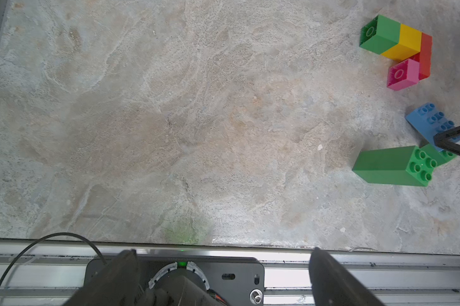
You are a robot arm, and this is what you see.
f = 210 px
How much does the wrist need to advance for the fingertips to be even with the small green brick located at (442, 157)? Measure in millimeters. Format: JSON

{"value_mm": 195}

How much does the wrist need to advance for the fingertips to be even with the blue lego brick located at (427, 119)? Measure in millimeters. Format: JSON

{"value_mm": 227}

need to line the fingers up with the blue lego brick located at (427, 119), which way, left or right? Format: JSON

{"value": "right"}

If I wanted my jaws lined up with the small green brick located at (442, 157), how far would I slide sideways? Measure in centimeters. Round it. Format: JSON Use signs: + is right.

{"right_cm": 31}

